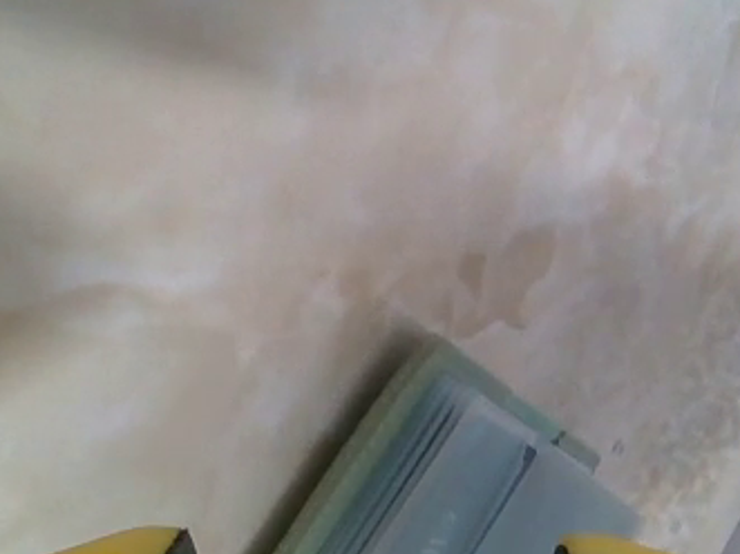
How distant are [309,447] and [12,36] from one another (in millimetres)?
98

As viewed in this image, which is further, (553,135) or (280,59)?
(553,135)

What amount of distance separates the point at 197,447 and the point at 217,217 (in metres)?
0.040

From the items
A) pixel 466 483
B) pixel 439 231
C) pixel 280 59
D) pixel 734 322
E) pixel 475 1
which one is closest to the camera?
pixel 280 59

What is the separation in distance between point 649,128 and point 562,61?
0.056 meters

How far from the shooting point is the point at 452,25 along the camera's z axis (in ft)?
0.455

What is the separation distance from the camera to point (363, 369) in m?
0.166

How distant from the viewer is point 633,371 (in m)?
0.297

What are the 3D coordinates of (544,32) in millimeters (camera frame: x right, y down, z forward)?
(32, -45, 159)

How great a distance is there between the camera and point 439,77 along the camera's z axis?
5.61 inches

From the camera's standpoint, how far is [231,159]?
116 millimetres

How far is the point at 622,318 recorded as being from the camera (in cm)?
26.4

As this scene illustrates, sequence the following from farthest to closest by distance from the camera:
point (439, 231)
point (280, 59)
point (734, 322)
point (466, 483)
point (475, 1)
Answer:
point (734, 322), point (466, 483), point (439, 231), point (475, 1), point (280, 59)

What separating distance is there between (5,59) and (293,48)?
0.040 metres

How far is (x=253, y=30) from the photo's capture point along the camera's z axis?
10.9 centimetres

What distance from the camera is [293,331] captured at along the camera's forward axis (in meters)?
0.144

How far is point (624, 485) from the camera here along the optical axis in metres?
0.361

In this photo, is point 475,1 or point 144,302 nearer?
point 144,302

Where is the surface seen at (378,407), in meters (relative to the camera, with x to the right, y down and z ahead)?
(0.002, 0.025, 0.169)

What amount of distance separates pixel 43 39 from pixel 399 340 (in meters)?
0.097

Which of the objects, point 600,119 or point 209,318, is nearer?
point 209,318

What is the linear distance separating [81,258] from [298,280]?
4.1cm

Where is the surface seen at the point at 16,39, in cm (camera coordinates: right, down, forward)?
(-3.5, -2.4, 8.7)
